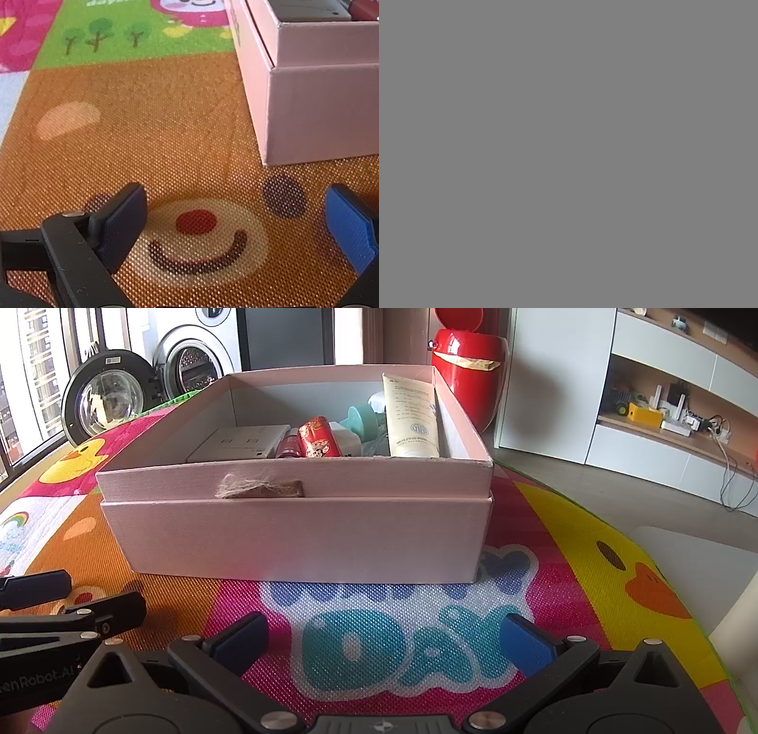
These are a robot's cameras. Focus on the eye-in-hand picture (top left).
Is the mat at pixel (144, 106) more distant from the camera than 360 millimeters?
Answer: no
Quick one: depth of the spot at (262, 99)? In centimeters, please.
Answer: Estimated at 17 centimeters.
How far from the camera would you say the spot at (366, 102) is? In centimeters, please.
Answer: It's 16 centimeters away.
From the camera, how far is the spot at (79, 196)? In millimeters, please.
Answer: Maybe 175 millimeters.
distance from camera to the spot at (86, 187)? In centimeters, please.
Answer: Around 18 centimeters.
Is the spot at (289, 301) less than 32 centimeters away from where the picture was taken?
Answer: yes
